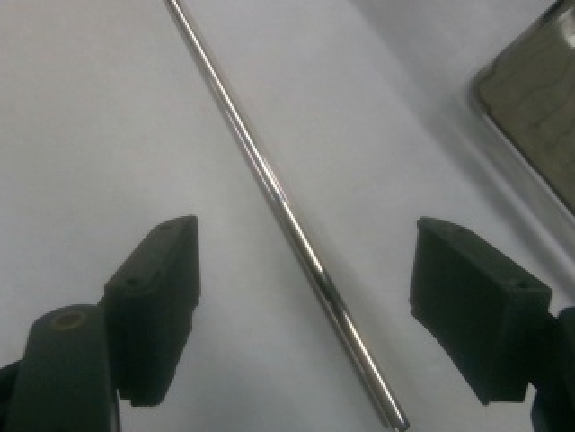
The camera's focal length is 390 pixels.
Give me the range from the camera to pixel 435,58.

160 mm.

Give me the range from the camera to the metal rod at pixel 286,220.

149 mm.

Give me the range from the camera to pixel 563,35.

114 mm.

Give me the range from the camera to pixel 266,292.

146 mm.

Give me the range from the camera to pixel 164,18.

154 mm.

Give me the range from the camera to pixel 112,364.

60 mm.

